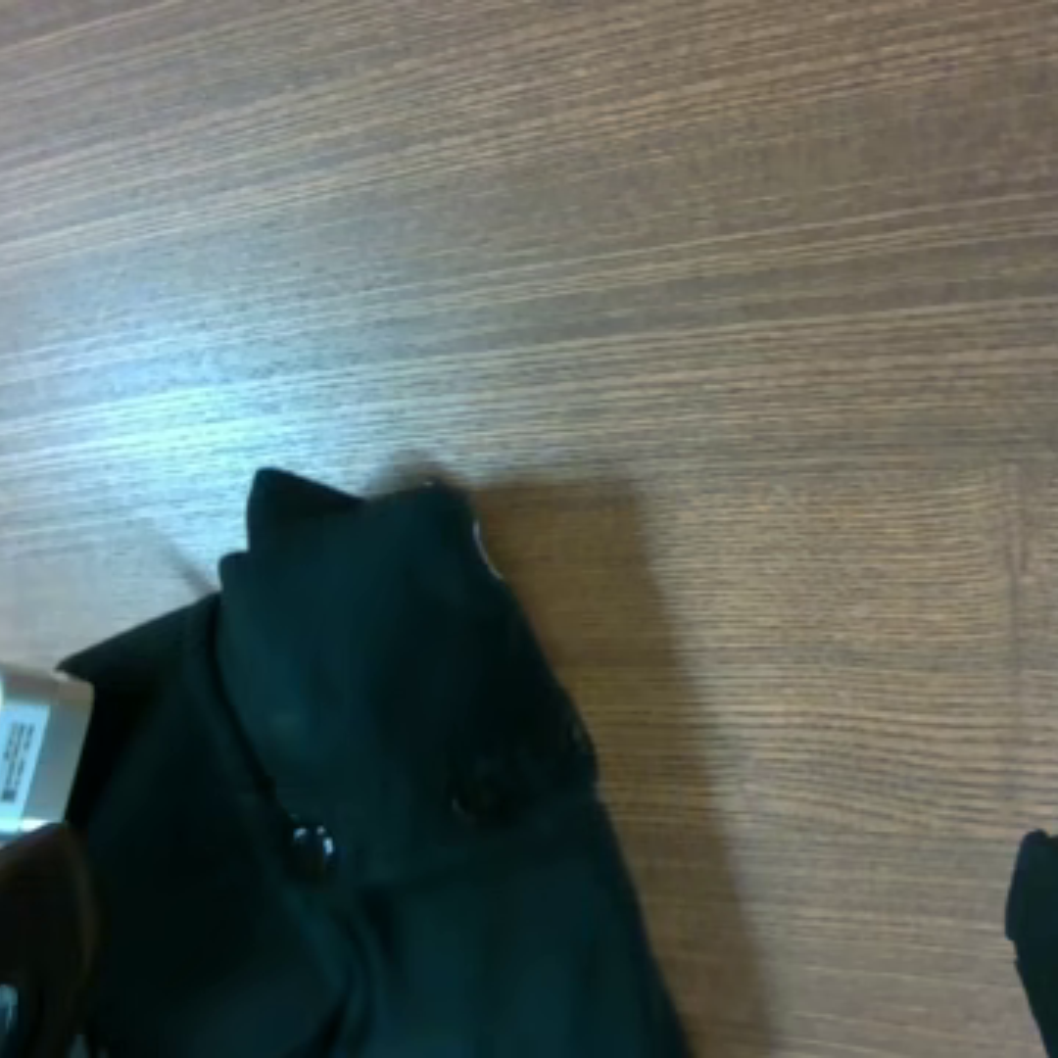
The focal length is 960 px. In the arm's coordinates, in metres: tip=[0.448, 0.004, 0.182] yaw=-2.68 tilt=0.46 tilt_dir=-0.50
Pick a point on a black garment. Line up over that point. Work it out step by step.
Black garment: pixel (283, 774)
Spot straight below the gripper: (753, 610)
Gap right in the picture ≈ -0.131 m
Gap up in the picture ≈ -0.050 m
Picture right, in the arm's axes = (cos(yaw), sin(yaw)) = (cos(-2.68), sin(-2.68)) = (-0.895, -0.445)
Picture up, in the arm's axes = (-sin(yaw), cos(yaw)) = (0.445, -0.895)
Move = gap right × picture right + gap up × picture up = -0.131 × (-0.895, -0.445) + (-0.050) × (0.445, -0.895) = (0.095, 0.103) m
Target = tip + move = (0.448, 0.004) + (0.095, 0.103) = (0.543, 0.107) m
Distance to move = √(0.095² + 0.103²) = 0.140 m
Lined up to begin with (within 0.02 m)? 0.140 ≥ 0.02, so no
